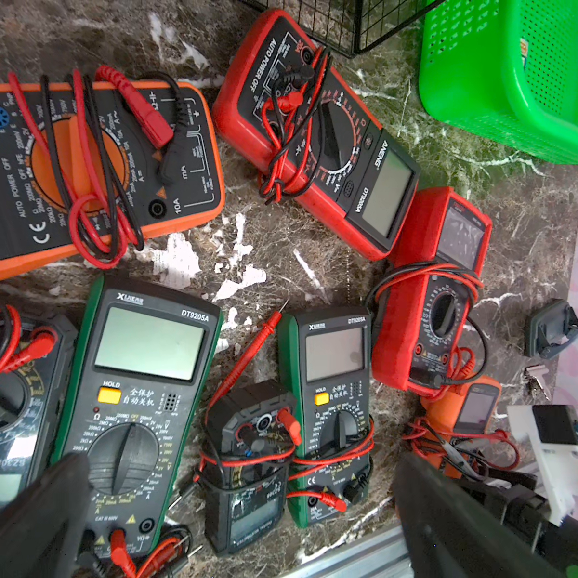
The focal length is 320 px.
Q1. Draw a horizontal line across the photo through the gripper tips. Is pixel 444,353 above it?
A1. yes

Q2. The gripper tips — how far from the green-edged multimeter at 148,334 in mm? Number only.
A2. 124

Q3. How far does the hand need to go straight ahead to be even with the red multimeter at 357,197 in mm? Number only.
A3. 194

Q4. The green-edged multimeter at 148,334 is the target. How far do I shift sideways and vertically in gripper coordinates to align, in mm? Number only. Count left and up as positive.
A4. [58, -27]

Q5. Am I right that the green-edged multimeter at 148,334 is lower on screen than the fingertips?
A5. no

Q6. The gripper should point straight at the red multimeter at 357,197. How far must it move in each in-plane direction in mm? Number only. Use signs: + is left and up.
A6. [-90, 33]

